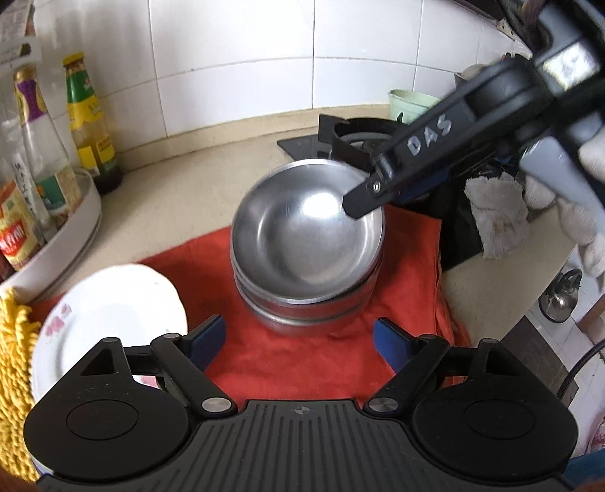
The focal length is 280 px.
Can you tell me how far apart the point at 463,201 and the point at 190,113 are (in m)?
0.52

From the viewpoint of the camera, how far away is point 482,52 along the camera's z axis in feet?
2.11

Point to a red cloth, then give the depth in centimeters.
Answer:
[303,360], 21.4 centimeters

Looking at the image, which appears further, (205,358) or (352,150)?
(352,150)

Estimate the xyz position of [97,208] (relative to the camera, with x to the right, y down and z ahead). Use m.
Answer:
(-0.305, -0.068, 0.340)

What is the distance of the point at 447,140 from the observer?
91 millimetres

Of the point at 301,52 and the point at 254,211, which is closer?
the point at 254,211

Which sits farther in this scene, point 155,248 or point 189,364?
point 155,248

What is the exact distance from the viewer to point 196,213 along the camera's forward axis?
367mm

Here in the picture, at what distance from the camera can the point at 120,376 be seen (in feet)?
0.21

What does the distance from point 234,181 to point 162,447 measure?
16.57 inches

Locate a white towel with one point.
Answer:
(495, 220)

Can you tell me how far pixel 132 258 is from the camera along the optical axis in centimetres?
30.4

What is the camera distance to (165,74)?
399mm

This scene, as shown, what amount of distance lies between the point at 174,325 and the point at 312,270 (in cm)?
12.0

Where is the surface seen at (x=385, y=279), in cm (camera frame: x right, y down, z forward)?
(8.1, 2.4, 26.5)

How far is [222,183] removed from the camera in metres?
0.42

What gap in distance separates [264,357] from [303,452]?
7.05 inches

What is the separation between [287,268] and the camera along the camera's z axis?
0.21 metres
